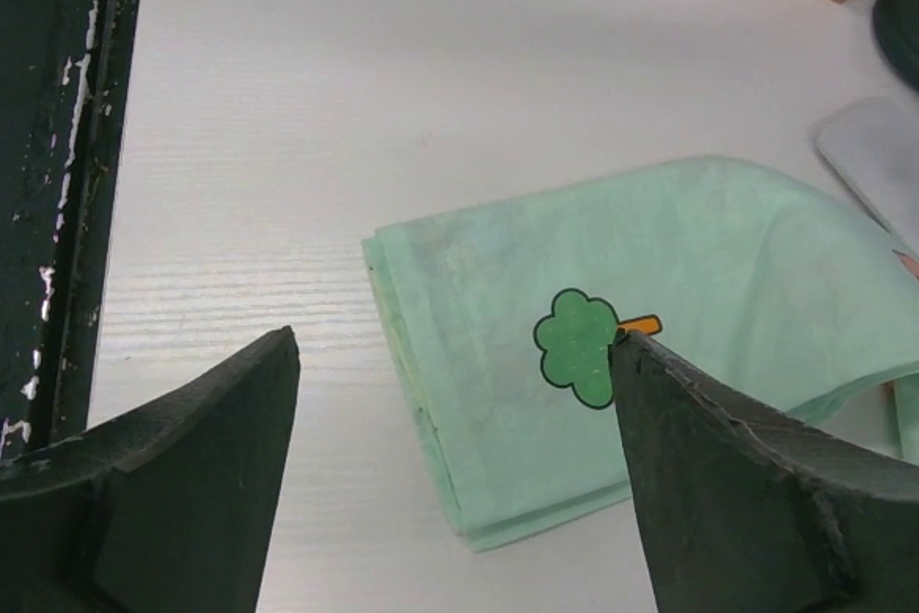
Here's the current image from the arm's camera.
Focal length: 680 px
distance, fingertips to the white folding stand at pixel column 911, row 176: 32.7 centimeters.
